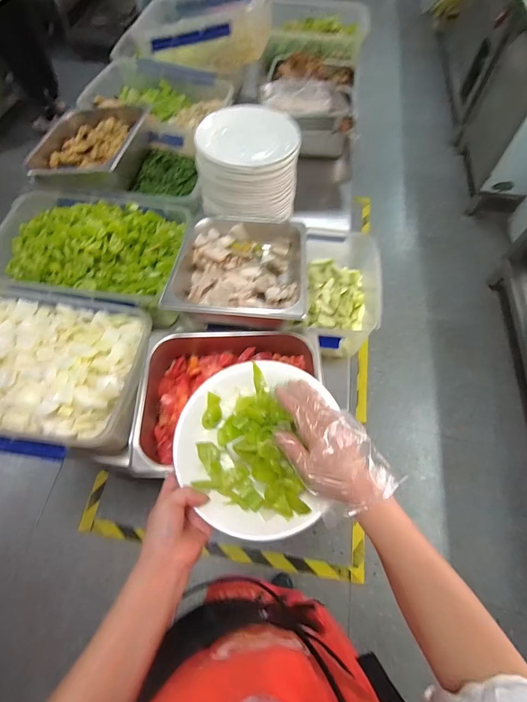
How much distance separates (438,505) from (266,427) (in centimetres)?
145.0

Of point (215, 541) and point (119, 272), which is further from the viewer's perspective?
point (215, 541)

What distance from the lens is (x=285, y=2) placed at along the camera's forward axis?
1.495 m

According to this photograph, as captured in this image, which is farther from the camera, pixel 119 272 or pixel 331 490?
pixel 119 272

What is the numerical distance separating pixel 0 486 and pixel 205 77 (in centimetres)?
227.5

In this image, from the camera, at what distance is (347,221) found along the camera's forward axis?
1.108 m

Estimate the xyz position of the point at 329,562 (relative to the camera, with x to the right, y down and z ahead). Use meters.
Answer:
(0.271, 0.867, 1.416)

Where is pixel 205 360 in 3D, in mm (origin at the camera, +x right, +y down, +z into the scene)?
(-122, 20, 729)

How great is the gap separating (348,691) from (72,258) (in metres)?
0.905

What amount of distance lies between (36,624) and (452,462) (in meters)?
1.981

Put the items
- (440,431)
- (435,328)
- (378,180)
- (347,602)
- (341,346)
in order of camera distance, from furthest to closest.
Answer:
1. (378,180)
2. (435,328)
3. (440,431)
4. (347,602)
5. (341,346)

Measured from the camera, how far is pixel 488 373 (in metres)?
1.847

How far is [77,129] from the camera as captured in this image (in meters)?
1.110

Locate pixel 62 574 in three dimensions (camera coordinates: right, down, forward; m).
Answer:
(-0.895, 0.997, 1.541)

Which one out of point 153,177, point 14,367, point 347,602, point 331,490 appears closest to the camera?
point 331,490

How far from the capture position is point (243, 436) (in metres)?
0.452

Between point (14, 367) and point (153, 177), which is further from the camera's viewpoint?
point (153, 177)

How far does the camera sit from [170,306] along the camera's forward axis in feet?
2.169

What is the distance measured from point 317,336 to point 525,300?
1690 mm

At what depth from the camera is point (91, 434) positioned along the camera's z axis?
63.9 centimetres

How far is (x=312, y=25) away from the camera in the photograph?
4.924ft

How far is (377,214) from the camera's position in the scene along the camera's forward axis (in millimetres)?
2521

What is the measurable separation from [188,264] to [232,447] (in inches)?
20.27
